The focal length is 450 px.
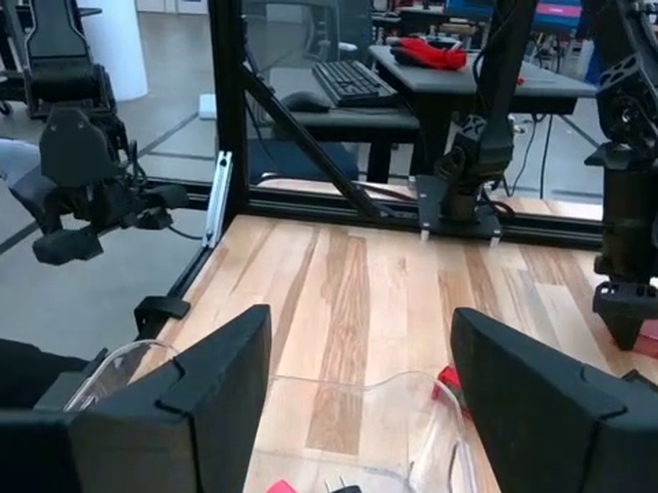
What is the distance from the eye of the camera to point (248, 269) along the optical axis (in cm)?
61.4

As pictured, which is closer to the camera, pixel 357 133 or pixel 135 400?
pixel 135 400

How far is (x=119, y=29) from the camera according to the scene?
372.6cm

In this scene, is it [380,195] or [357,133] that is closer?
[380,195]

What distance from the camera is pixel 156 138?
340.0 centimetres

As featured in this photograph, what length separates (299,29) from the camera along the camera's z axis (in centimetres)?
195.2

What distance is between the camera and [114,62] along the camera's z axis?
12.516 ft

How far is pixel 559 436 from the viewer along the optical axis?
66 mm

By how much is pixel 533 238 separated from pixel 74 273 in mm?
1950

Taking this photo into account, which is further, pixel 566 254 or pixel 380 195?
pixel 380 195

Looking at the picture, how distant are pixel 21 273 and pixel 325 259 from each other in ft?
6.27

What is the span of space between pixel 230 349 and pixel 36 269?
7.644 ft

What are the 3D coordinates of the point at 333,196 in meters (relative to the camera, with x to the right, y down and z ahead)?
(0.008, -0.087, 0.779)

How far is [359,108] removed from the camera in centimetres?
109.1

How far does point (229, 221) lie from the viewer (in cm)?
72.4

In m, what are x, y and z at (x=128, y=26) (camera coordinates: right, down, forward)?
(-1.728, -1.890, 3.773)

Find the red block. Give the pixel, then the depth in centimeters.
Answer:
(653, 337), 49.5 centimeters

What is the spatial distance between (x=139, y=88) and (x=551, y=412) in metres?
4.63
